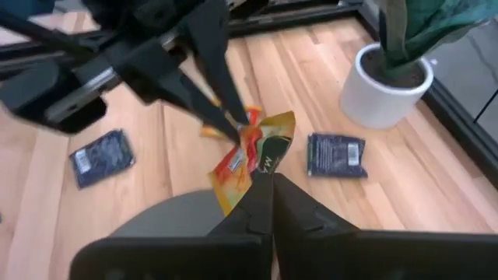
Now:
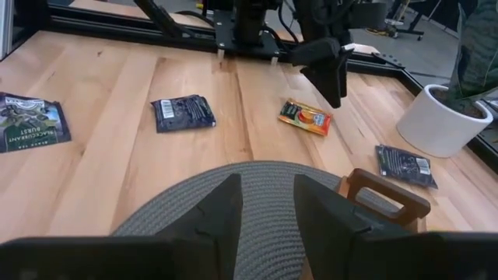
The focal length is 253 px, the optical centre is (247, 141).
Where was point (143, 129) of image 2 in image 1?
[66, 189]
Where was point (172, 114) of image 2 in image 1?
[88, 166]
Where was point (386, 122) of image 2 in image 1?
[328, 94]
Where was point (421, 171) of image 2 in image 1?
[349, 162]
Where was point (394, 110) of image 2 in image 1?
[341, 74]
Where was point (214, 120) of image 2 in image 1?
[133, 157]
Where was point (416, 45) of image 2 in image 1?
out of view
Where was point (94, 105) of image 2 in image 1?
[18, 174]
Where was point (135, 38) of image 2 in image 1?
hidden
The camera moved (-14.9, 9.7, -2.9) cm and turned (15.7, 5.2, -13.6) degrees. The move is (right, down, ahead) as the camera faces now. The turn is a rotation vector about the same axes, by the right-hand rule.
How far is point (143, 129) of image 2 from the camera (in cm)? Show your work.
In image 1: (66, 189)
Lens distortion: small
Without the rotation = (66, 189) rotated by (-15.7, -5.2, 13.6) degrees = (-3, 217)
Shift in x = -3 - 143 = -146 px
Pixels from centre = -3 - 247 = -250 px
Depth = (focal length × move right - pixels from centre × move ahead) / shift = (253 × (-14.9) - (-250) × (-2.9)) / (-146) = (-3769.7 - 725) / (-146) = -4494.7 / (-146) = 30.8 cm
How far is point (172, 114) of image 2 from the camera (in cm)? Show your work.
In image 1: (88, 166)
Lens distortion: small
Without the rotation = (88, 166) rotated by (-15.7, -5.2, 13.6) degrees = (35, 196)
Shift in x = 35 - 172 = -137 px
Pixels from centre = 35 - 247 = -212 px
Depth = (focal length × move right - pixels from centre × move ahead) / shift = (253 × (-14.9) - (-212) × (-2.9)) / (-137) = (-3769.7 - 614.8) / (-137) = -4384.5 / (-137) = 32.0 cm
